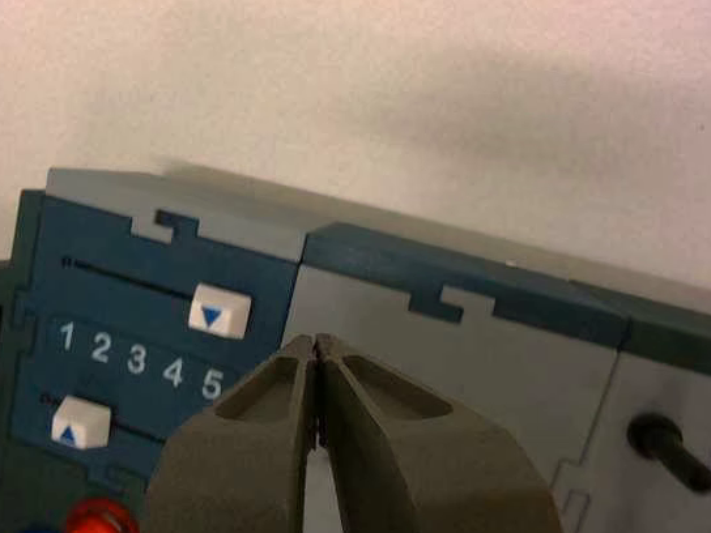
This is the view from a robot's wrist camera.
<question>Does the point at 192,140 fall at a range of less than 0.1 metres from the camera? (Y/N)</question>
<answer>N</answer>
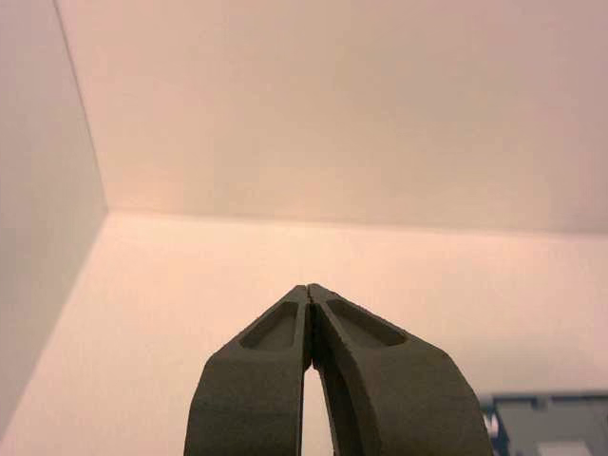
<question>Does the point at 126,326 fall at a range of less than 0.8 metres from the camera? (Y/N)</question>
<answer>Y</answer>
